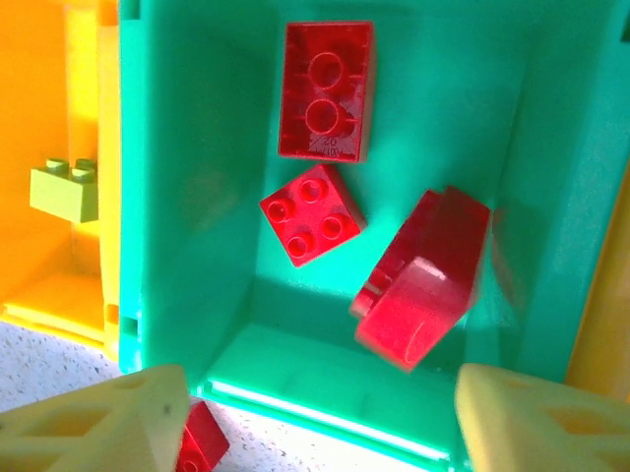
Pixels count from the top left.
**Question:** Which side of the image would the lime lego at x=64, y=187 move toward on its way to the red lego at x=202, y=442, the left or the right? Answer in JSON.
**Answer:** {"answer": "right"}

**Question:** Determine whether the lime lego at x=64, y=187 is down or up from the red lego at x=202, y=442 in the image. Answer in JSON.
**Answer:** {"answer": "up"}

